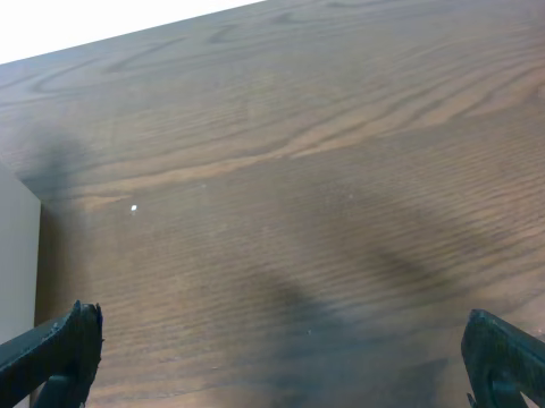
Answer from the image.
What's the range from the camera to the spot at (355,272)? Use inches. A rough figure will do. -> That's 9 inches.
What's the distance from my viewpoint to the spot at (200,153)? Use inches. A rough figure will do. -> Around 13 inches.
Any idea how far the spot at (505,273) is from the spot at (73,385)? Use inches. A rough figure will do. -> Roughly 9 inches.
Does the spot at (505,273) appear closer to the camera than the spot at (476,328) in this picture? Write 1 for yes and 0 for no. -> 0
Looking at this photo, what's the depth of the spot at (73,385)? Use inches. A rough figure will do. -> Around 3 inches.
Estimate, in the real 3D scene, the distance from the spot at (367,86) to the spot at (355,272). Use inches. A rough figure will do. -> 8 inches
Need depth of the spot at (367,86) from the camera. Use inches. A rough figure will do. -> About 14 inches from the camera.
